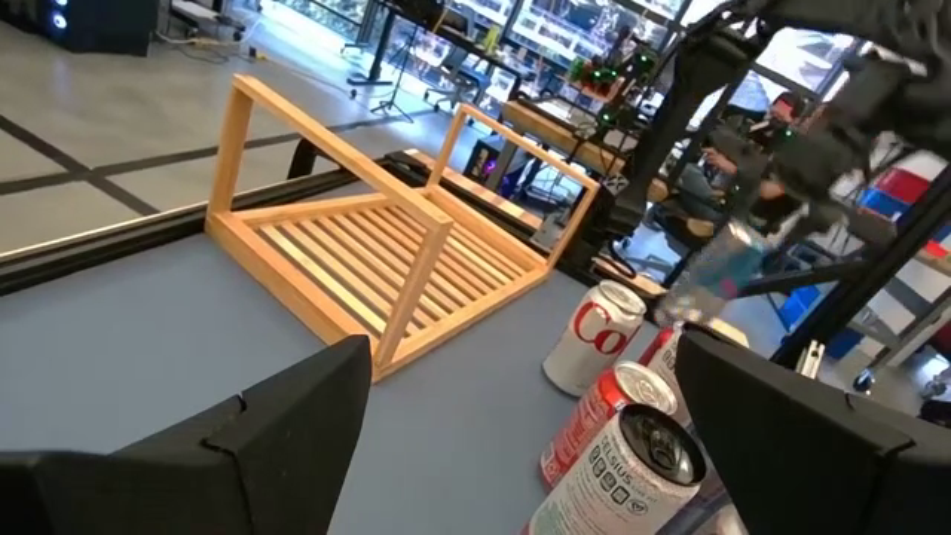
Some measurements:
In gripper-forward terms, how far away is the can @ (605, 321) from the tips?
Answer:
~32.9 centimetres.
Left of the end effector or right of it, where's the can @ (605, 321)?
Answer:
Right.
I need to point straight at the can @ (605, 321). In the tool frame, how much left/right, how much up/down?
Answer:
11.1 centimetres right, 15.1 centimetres down.
